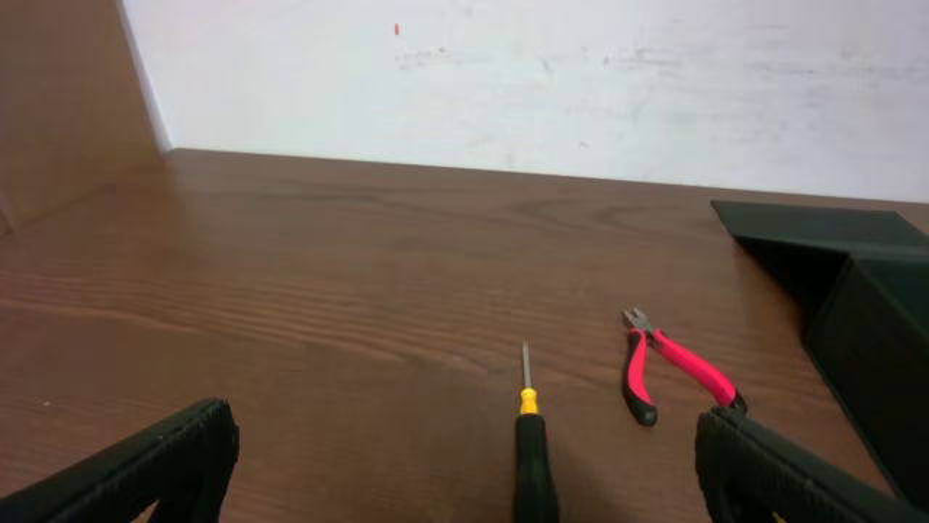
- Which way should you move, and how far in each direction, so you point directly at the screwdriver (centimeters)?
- 3.7 centimeters right, then 14.5 centimeters down
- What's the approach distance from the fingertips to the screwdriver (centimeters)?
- 9.4 centimeters
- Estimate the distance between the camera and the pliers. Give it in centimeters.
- 35.3 centimeters
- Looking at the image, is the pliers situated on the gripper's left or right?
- Right
